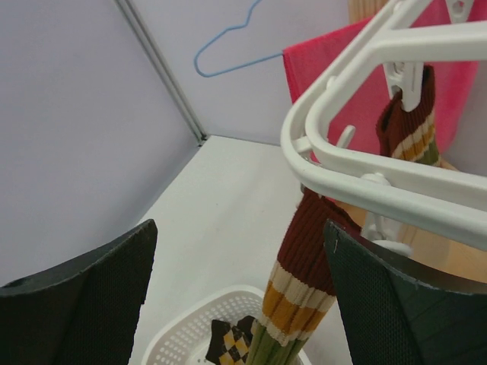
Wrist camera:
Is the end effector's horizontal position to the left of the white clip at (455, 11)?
yes
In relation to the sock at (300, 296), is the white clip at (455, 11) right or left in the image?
right
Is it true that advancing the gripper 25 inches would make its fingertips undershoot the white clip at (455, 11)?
no
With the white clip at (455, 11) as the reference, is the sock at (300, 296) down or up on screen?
down
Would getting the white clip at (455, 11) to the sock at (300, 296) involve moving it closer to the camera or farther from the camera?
closer
